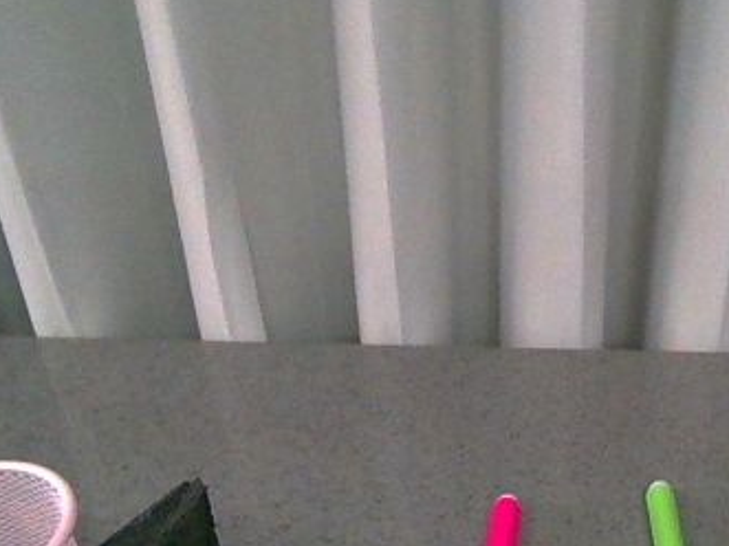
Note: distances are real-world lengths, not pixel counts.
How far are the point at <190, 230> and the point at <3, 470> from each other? 273 millimeters
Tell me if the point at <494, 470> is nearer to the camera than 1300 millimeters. yes
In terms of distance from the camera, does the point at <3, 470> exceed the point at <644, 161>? no
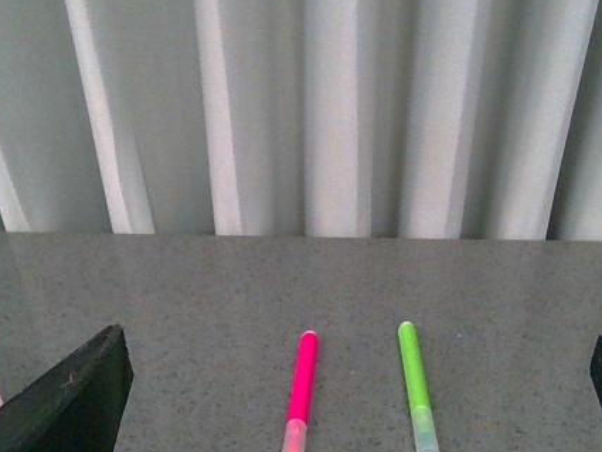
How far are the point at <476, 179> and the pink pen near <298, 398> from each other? 349 millimeters
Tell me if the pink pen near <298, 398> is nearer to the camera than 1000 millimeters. yes
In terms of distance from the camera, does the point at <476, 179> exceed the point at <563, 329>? yes
